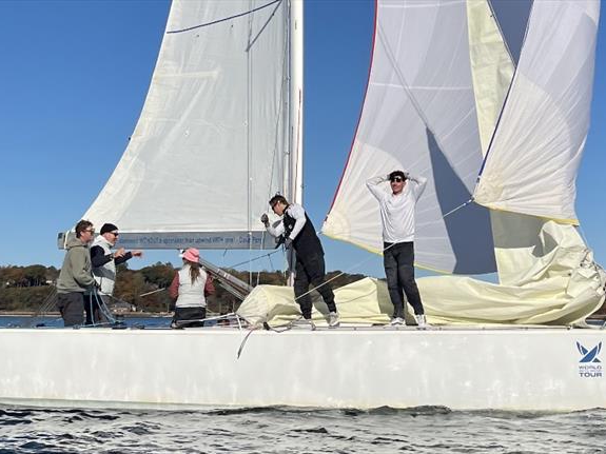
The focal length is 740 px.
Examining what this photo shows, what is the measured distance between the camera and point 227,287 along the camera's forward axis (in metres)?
8.18

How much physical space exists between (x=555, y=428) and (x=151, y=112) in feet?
20.8

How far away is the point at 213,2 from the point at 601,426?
6.80 meters

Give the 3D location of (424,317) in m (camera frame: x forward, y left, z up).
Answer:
(6.49, -1.07, -0.80)

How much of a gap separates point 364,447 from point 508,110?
3642 millimetres

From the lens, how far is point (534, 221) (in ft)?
25.1

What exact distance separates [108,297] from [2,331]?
1.36m

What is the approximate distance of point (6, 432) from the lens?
585cm

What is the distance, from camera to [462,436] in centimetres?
548

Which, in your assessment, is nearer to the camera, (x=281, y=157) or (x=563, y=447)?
(x=563, y=447)

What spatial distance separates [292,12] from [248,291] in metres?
3.33

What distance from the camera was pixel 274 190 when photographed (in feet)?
28.8

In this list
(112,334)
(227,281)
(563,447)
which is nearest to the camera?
(563,447)

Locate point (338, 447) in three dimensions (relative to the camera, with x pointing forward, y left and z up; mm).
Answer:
(5235, -254, -1564)

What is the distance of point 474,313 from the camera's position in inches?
270

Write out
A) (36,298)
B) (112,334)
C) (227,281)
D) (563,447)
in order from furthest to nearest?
(36,298) > (227,281) > (112,334) > (563,447)

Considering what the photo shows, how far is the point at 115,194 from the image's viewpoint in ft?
30.5

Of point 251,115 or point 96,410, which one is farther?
point 251,115

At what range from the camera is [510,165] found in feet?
23.5

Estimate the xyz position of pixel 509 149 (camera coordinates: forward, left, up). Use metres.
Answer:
(7.16, -2.00, 0.76)

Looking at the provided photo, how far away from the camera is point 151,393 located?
6.49 meters

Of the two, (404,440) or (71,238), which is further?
(71,238)

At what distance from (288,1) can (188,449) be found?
18.7ft
